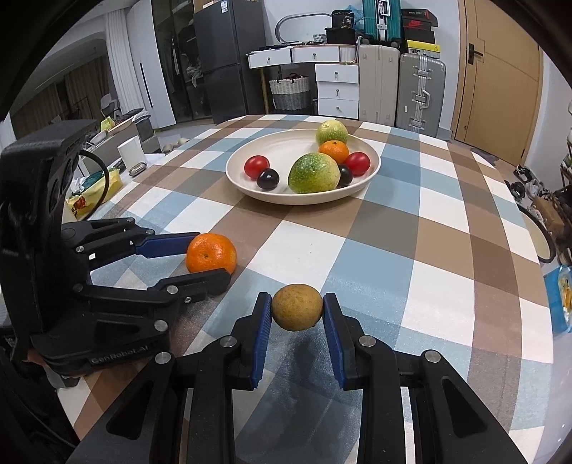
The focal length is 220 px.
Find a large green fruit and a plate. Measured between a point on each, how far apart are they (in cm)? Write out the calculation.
Large green fruit: at (314, 173), depth: about 19.7 cm
Plate: at (282, 147), depth: about 32.6 cm
Offset in the image plane: about 9.9 cm
Depth offset = 32.6 - 19.7 = 12.9 cm
Distance = sqrt(offset in the image plane^2 + depth offset^2) = sqrt(9.9^2 + 12.9^2) = 16.3 cm
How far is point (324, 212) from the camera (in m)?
0.223
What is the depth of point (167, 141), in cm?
209.0
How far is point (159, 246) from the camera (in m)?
0.151
